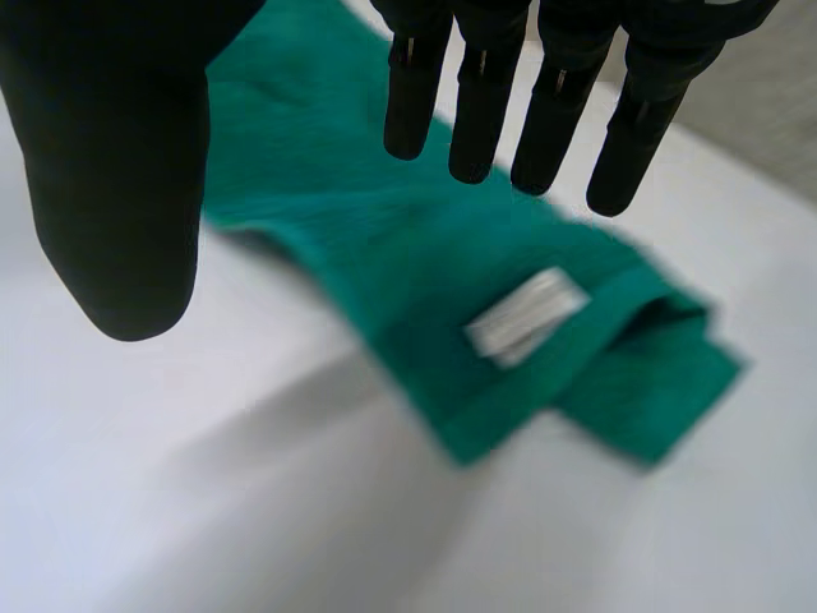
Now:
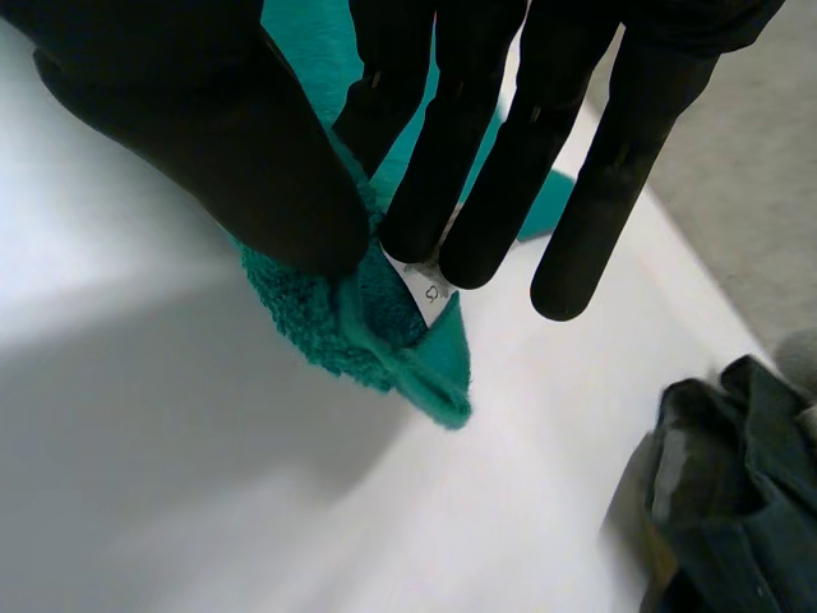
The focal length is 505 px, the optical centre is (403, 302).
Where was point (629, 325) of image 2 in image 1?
out of view
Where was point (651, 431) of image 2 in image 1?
out of view
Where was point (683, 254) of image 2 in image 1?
out of view
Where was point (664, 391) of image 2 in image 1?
out of view
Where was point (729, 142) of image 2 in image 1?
out of view
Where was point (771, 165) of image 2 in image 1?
out of view
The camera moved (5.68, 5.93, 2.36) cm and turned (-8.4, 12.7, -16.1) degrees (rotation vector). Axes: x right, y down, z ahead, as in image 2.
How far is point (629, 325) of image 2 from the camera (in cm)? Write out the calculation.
In image 1: out of view, so can't triangulate
Estimated depth ≈ 36.9 cm
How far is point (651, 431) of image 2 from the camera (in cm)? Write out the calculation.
In image 1: out of view, so can't triangulate
Estimated depth ≈ 32.0 cm
